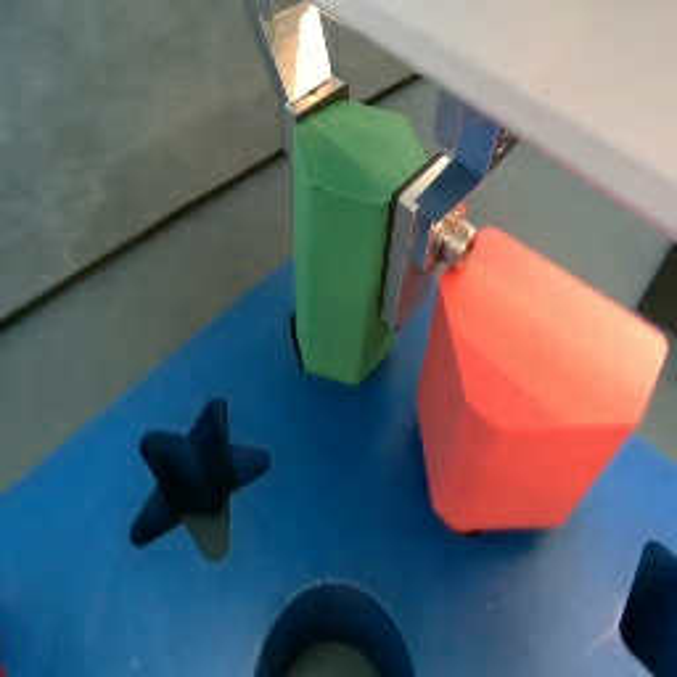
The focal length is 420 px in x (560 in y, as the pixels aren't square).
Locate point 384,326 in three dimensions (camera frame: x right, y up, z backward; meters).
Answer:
(0.020, 0.004, -0.153)

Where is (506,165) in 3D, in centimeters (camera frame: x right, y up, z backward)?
(14.6, 11.0, -34.1)

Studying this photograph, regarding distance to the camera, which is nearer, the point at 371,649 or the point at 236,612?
the point at 236,612

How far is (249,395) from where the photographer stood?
15.5 centimetres

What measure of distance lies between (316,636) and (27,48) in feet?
0.941

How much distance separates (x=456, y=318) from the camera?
0.354 feet

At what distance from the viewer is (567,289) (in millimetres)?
113

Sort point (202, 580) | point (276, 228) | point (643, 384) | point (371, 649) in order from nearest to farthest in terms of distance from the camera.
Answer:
point (643, 384) < point (202, 580) < point (371, 649) < point (276, 228)

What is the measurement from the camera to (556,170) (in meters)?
0.339

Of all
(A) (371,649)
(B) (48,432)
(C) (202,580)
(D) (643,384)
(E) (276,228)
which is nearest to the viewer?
(D) (643,384)

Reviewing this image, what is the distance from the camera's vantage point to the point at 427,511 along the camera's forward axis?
13.2 centimetres

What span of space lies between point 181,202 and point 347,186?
210 mm

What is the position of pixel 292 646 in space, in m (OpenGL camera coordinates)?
(-0.013, -0.079, -0.141)

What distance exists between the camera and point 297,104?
13.2 cm

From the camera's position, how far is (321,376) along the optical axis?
160mm

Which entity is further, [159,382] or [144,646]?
[159,382]

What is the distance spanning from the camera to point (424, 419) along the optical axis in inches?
5.24

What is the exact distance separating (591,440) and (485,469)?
0.080 feet

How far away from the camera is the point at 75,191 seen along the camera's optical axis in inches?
10.00

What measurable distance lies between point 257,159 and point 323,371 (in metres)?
0.206

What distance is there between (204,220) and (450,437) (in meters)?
0.236

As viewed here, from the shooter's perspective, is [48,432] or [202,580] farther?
[48,432]
